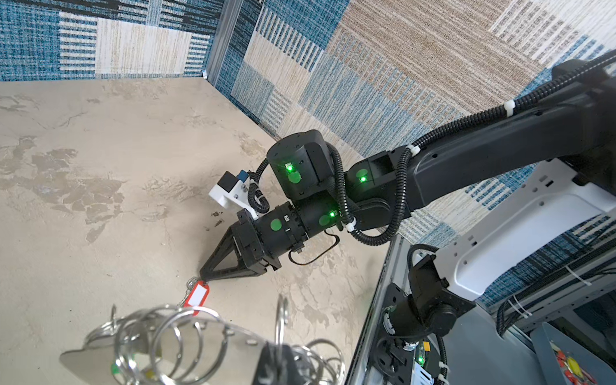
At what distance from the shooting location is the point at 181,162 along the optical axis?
518 millimetres

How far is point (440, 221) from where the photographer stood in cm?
76.0

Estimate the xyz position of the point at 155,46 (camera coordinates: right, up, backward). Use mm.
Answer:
(-386, 344, -663)

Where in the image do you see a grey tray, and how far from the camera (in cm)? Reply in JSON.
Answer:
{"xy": [554, 362], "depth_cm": 68.7}

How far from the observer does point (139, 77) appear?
0.675 meters

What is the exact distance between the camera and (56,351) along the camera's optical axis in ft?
0.780

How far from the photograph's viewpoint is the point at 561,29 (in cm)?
56.7

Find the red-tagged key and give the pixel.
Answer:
(196, 295)

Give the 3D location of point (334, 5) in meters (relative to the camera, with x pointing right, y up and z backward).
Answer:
(0.060, 0.422, -0.692)

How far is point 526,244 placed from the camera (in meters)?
0.365

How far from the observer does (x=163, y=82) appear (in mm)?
688

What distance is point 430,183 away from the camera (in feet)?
1.056

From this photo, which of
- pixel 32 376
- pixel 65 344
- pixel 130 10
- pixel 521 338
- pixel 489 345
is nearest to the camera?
pixel 32 376

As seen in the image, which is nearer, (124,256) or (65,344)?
(65,344)

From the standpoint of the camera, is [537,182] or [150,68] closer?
[537,182]

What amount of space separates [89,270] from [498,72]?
0.784 metres

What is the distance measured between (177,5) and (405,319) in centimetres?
80.8

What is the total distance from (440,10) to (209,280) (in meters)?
0.669

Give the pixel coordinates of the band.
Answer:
(195, 351)

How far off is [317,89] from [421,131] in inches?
11.24
